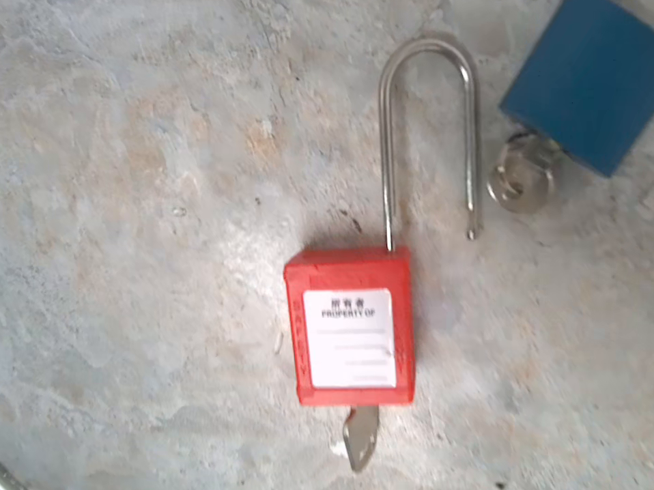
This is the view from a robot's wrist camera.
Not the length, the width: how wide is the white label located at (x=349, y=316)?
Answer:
0.028 m
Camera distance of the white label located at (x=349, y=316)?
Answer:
0.143 m
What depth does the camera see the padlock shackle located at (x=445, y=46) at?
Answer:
0.133 m
